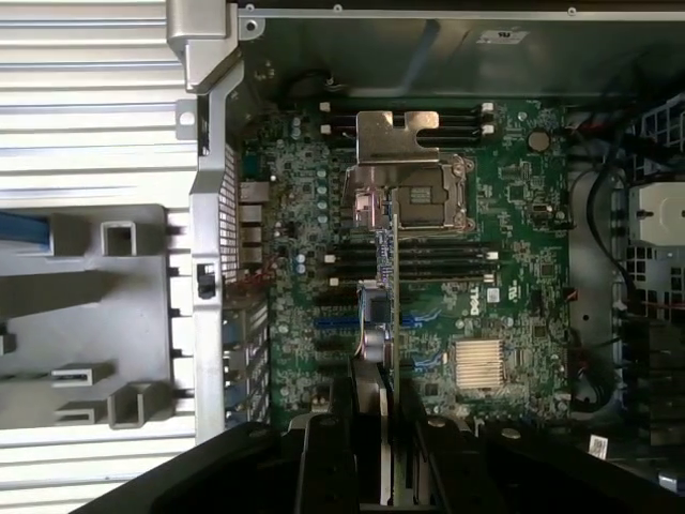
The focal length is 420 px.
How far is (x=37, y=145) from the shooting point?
398 millimetres

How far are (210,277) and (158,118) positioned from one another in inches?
9.51

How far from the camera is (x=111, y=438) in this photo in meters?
0.404

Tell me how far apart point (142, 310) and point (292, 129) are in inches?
8.67

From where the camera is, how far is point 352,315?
15.29 inches

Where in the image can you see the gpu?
(395,281)

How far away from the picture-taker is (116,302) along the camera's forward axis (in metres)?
0.397

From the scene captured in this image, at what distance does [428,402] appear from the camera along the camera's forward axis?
395mm

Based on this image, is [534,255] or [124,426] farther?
[534,255]

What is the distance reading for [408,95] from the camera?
387mm

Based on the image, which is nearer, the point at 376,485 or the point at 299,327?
the point at 376,485

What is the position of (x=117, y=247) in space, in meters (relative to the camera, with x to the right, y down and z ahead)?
(-0.200, -0.012, 0.371)

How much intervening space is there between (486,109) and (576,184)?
11.8cm

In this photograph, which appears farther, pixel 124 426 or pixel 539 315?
pixel 539 315

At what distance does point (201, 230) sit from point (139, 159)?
21.7cm

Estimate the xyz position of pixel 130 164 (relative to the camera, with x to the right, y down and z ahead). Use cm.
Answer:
(-20.4, -9.3, 40.1)

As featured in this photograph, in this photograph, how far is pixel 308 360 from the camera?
389 mm

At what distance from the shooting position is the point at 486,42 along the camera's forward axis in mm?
292
